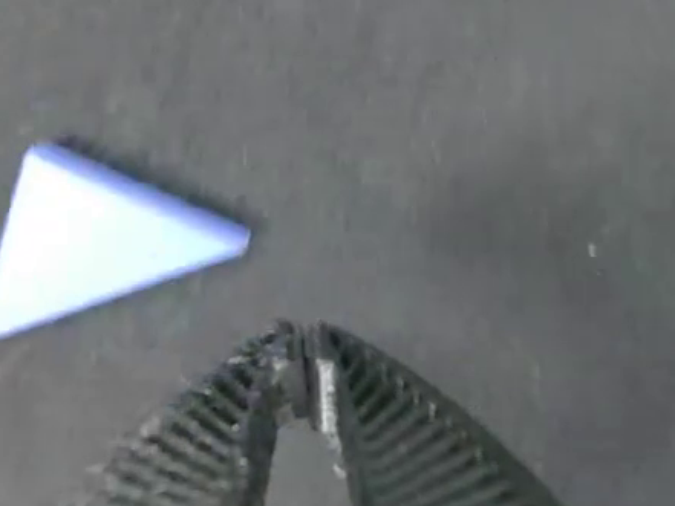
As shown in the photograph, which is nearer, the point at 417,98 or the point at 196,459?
the point at 196,459

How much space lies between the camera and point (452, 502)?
0.088 meters

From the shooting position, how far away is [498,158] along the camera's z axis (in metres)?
0.146

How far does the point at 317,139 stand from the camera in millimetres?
145

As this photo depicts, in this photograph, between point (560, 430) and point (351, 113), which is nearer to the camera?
point (351, 113)

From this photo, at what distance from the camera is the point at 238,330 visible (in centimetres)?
16.4

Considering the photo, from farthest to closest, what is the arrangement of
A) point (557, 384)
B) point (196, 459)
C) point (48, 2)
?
point (557, 384) → point (48, 2) → point (196, 459)

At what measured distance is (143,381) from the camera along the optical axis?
0.557 ft

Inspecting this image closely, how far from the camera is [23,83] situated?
0.141 meters

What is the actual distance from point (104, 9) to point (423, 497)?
0.107 m

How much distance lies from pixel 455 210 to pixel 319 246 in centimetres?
3.1

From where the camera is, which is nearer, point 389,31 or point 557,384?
point 389,31

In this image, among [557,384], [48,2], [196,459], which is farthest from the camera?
[557,384]

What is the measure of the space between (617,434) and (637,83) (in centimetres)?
8.7

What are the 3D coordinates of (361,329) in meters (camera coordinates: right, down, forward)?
(0.006, 0.018, 0.164)

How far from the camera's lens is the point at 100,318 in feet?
0.534

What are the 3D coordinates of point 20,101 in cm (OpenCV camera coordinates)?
(-6.5, -3.1, 14.3)

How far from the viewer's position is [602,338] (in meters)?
0.163

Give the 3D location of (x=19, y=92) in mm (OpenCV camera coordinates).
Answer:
(-65, -33, 142)

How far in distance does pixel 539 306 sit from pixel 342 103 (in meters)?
0.065

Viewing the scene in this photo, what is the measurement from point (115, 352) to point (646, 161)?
0.127m

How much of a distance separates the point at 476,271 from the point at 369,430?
0.216ft

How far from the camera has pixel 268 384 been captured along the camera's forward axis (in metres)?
0.113
